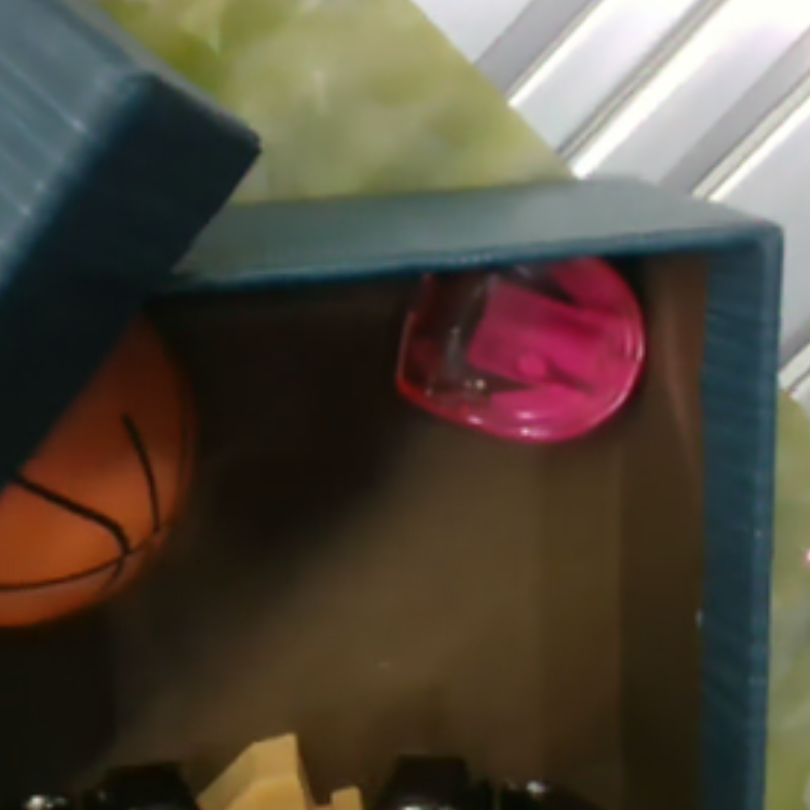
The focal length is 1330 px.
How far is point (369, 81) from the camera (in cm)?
23.9
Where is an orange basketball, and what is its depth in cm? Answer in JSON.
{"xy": [63, 540], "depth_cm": 19.5}
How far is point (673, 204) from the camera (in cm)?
20.7
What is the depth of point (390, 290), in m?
0.247
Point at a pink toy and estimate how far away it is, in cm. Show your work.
Pixel: (522, 337)
Opposite edges: (402, 350), (643, 350)
Size in the image = 643 - 402 = 241 px
Actual size ≈ 4.2 cm
Distance = focal length * actual size / size in the image = 1330 * 4.2 / 241 = 23.2 cm
